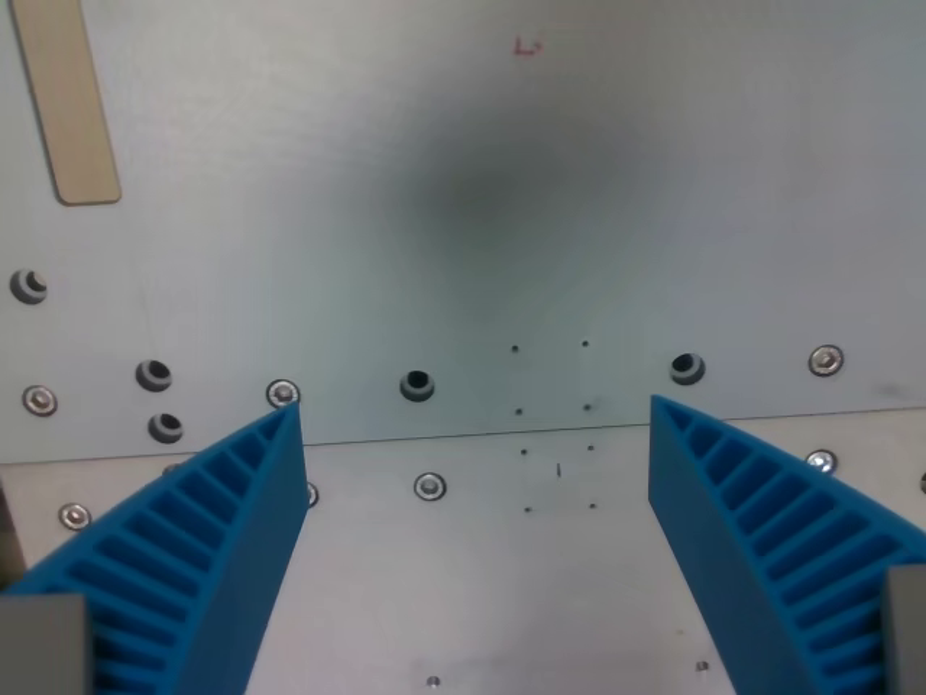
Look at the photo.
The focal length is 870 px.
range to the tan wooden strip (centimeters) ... 39.4
